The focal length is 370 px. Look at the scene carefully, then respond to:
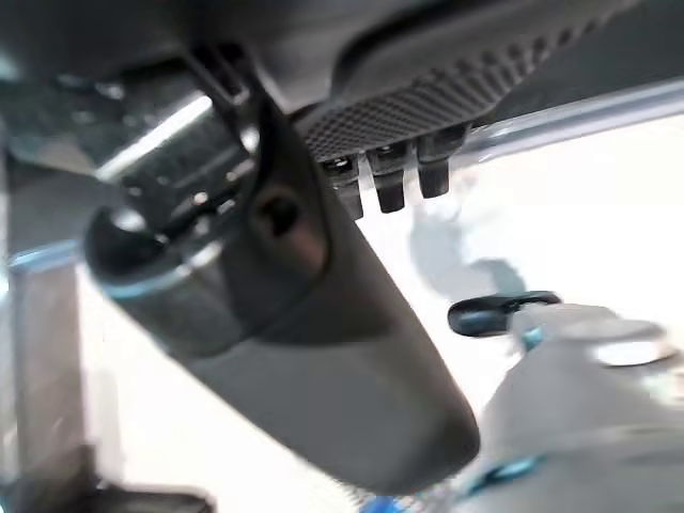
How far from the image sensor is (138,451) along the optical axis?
450 mm

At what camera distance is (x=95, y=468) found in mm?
443

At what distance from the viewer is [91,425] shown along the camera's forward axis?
442 mm

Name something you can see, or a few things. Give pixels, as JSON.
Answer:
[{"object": "dark bulk", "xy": [353, 395]}]

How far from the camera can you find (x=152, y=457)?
452 mm

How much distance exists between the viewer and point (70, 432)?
43.7 cm
